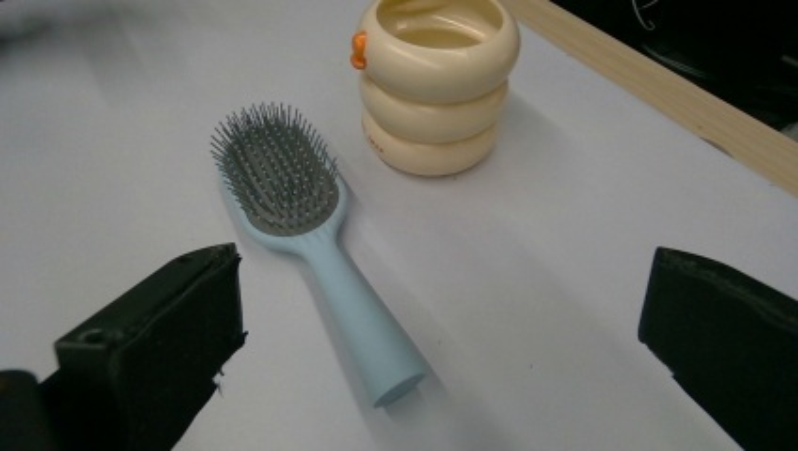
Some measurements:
Quick one: the handle located at column 386, row 356 wider than 6cm? Answer yes or no.
Answer: No.
To get the handle located at column 386, row 356 to the brush located at column 277, row 170, which way does it have to go in the frame: down or up?
Answer: Up.
